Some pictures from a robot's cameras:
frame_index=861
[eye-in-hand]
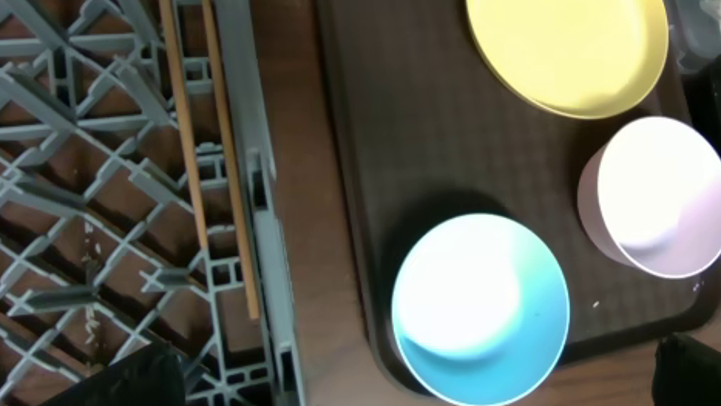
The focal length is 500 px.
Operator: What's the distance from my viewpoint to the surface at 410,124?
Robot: About 37.1 centimeters.
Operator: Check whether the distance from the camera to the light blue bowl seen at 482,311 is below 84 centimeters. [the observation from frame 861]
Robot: Yes.
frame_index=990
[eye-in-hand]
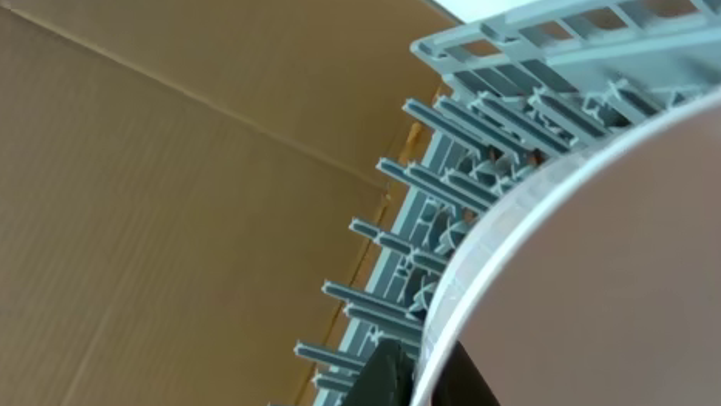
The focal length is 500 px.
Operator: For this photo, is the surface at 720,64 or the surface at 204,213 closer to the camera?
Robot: The surface at 720,64.
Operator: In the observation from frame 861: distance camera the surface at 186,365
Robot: About 31.7 centimeters.
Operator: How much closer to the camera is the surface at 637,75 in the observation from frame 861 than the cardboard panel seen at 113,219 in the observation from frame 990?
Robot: 8.9 centimeters.
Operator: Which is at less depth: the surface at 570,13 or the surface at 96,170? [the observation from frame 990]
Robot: The surface at 570,13.
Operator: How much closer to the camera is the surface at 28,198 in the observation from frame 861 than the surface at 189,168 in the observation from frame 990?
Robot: 19.7 centimeters.
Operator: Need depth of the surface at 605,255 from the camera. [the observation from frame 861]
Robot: About 37.9 centimeters.
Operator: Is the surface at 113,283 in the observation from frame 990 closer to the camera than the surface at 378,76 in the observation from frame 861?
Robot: No.
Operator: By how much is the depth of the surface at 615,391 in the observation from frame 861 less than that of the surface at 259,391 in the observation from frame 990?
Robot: 20.1 centimeters.
